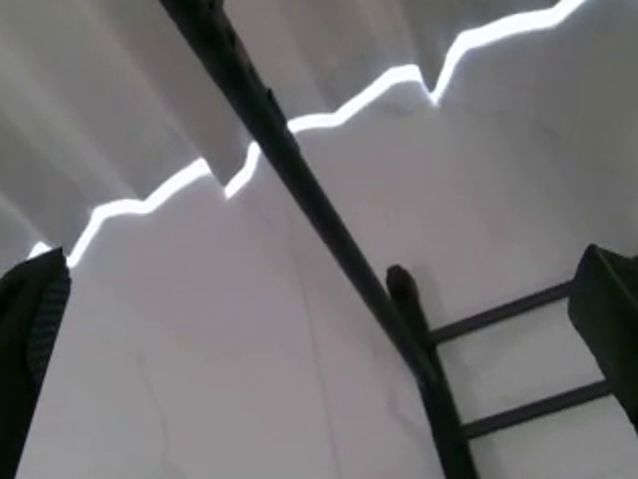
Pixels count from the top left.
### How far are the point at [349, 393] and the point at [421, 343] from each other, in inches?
4.8 in

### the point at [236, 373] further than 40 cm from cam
Yes

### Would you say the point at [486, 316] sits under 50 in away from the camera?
Yes

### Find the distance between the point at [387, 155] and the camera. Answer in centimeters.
115.4 cm

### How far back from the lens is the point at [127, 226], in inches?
51.5 in

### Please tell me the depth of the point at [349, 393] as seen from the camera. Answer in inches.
35.8 in

